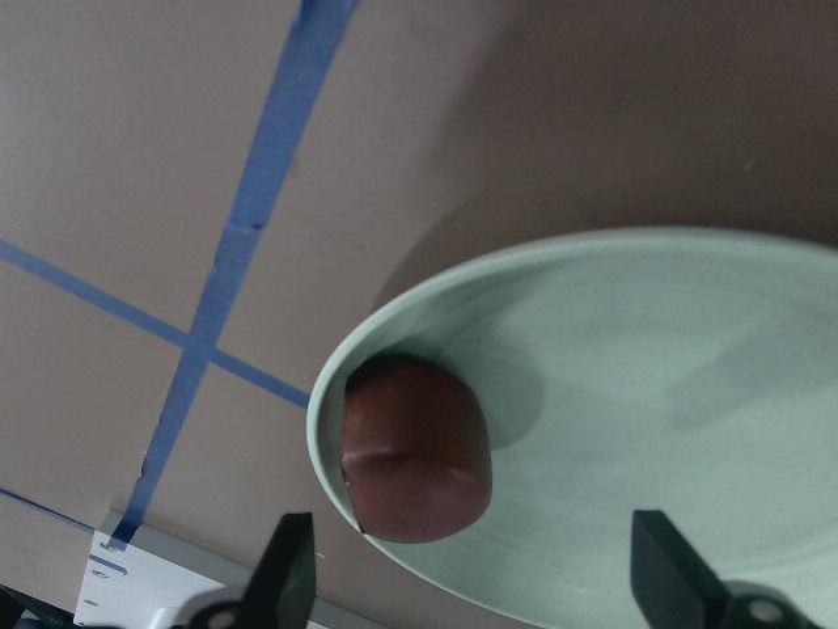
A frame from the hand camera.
Align with the bun at (417, 451): left or right? -> left
Along the gripper frame's vertical axis, how far is the bun at (417, 451) from where the gripper points? -> up by 0.9 in
The bun at (417, 451) is how far from the camera? -> around 6.1 in
